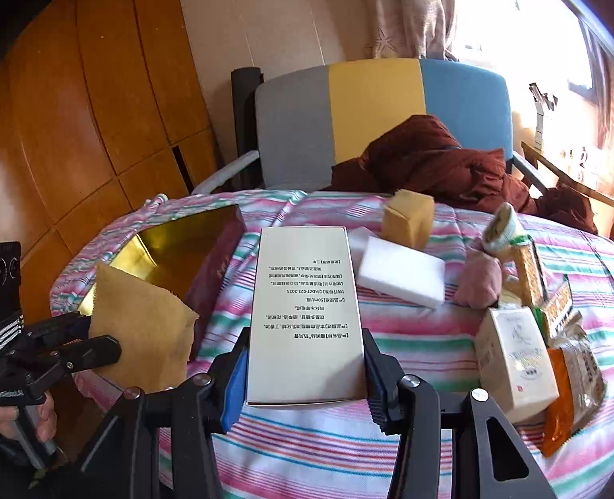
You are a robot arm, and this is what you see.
dist the spot at (497, 177) to the table at pixel (385, 445)?
A) 17.4 inches B) 37.3 inches
Answer: A
What's the distance to the spot at (276, 142) from the camera position?
A) 40.8 inches B) 64.1 inches C) 16.5 inches D) 26.0 inches
Answer: A
How much distance separates the camera from the table at pixel (385, 445)?
A) 2.7 inches B) 5.4 inches C) 1.4 inches D) 0.7 inches
Answer: B
What's the length of the vector from the spot at (390, 153) to the spot at (187, 434)?
A) 10.4 inches B) 20.8 inches
Answer: B
Is it the case that the long printed carton at pixel (306, 307) is closer to the camera than the spot at (144, 297)?
A) Yes B) No
Answer: A
